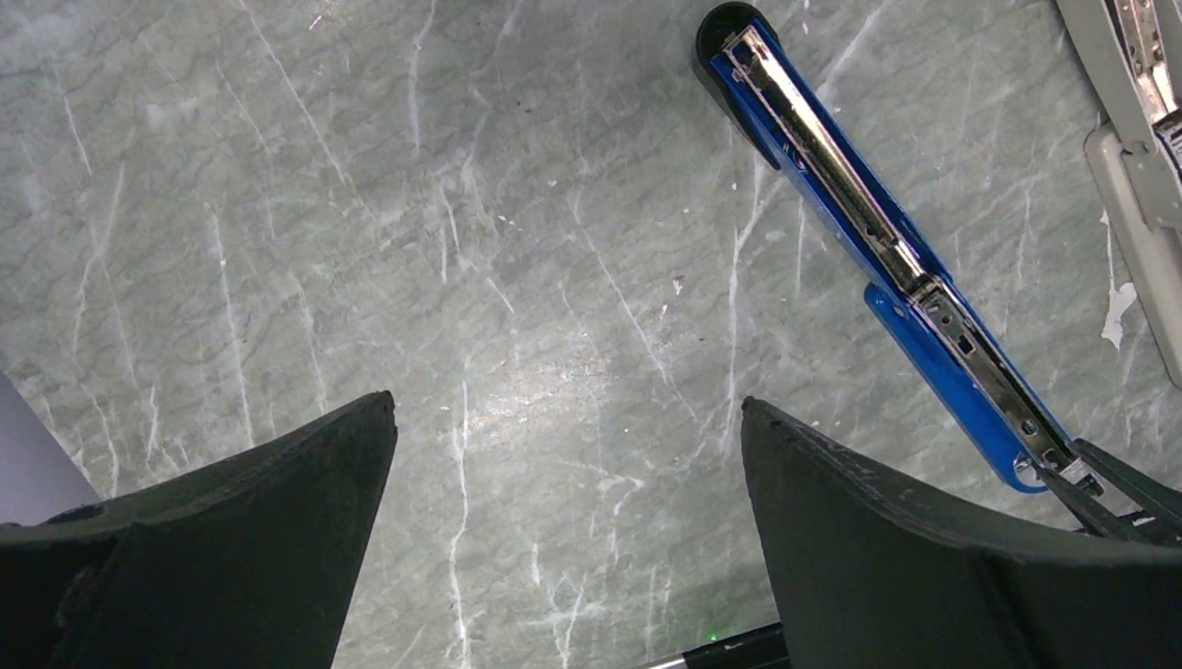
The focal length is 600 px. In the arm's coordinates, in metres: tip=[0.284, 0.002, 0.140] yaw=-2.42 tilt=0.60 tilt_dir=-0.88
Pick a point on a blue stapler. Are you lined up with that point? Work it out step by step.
Blue stapler: at (929, 319)
Spot straight below the gripper: (570, 294)
Gap right in the picture ≈ 0.154 m
Gap up in the picture ≈ -0.004 m
Picture right, in the arm's axes = (cos(yaw), sin(yaw)) = (cos(-2.42), sin(-2.42)) = (-0.751, -0.661)
Picture up, in the arm's axes = (-sin(yaw), cos(yaw)) = (0.661, -0.751)
Move = gap right × picture right + gap up × picture up = 0.154 × (-0.751, -0.661) + (-0.004) × (0.661, -0.751) = (-0.118, -0.099) m
Target = tip + move = (0.284, 0.002) + (-0.118, -0.099) = (0.166, -0.097) m
Distance to move = √((-0.118)² + (-0.099)²) = 0.154 m
Lined up (within 0.02 m)? 0.154 ≥ 0.02, so no
